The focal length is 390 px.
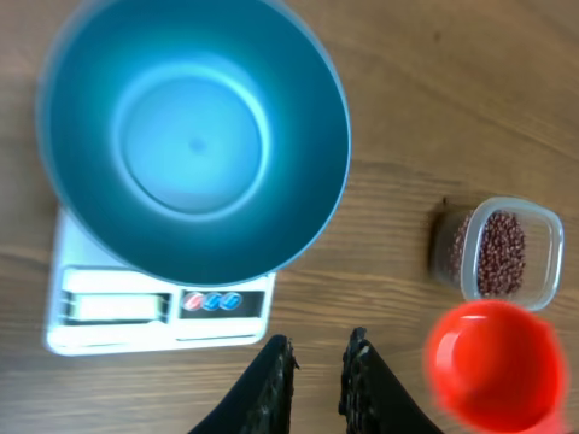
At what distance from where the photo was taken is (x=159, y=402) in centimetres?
31.3

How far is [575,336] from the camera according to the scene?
0.592 m

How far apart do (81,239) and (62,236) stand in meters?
0.011

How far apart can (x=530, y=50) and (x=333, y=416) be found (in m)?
0.515

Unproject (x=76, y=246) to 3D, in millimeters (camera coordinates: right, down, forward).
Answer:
(-136, 19, 263)

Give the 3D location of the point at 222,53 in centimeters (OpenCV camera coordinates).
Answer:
(-4.3, -10.6, 26.0)

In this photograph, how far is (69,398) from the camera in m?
0.286

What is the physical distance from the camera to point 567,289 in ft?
1.874

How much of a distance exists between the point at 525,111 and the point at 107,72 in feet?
1.629

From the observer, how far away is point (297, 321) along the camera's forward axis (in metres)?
0.362

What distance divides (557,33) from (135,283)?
619 mm

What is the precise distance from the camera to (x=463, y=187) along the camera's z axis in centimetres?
45.0

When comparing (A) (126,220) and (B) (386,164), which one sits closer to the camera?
(A) (126,220)

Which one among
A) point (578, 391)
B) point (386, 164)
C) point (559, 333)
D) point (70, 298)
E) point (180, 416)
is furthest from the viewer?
point (578, 391)

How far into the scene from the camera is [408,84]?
403mm

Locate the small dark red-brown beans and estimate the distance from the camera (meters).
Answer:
(501, 251), 0.421 meters

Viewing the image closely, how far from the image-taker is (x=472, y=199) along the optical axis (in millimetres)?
458

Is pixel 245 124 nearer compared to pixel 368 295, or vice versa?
pixel 245 124
